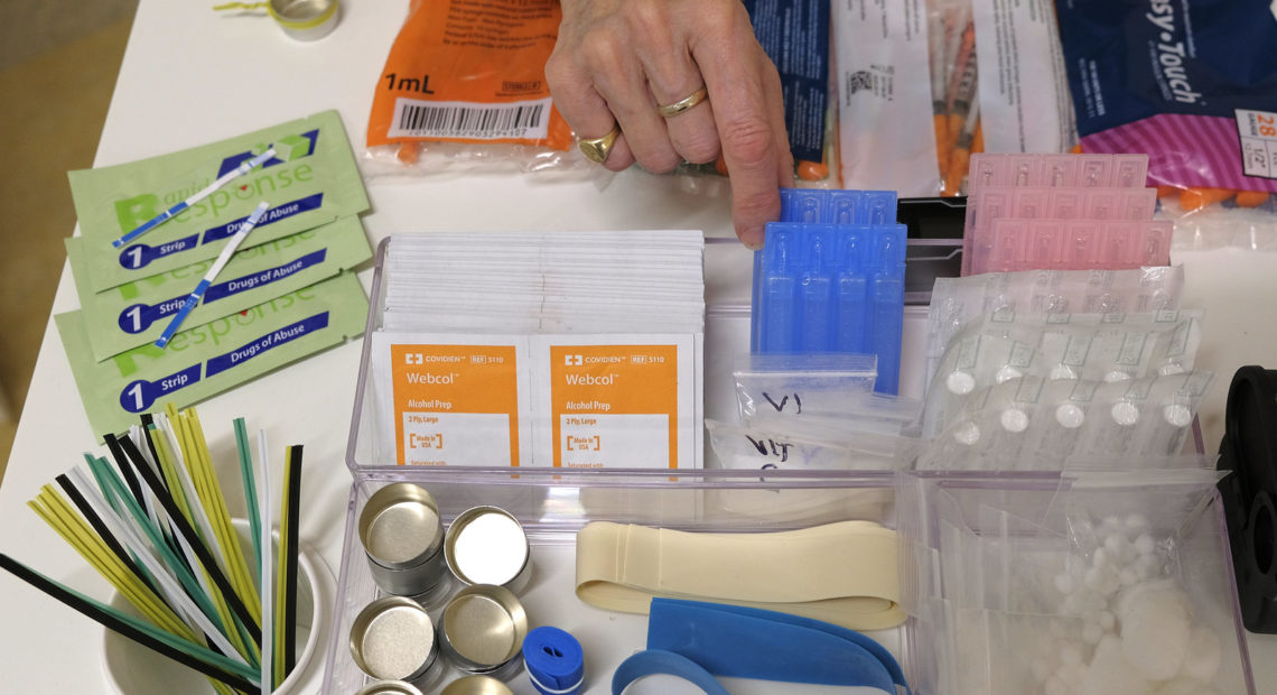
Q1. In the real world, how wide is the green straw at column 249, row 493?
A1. It's about 0.4 cm across.

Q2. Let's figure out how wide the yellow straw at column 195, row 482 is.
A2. 0.6 cm or so.

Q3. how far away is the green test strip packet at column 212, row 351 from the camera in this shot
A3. The depth is 56.9 cm.

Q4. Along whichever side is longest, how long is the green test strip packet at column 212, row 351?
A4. I make the green test strip packet at column 212, row 351 about 12.0 cm.

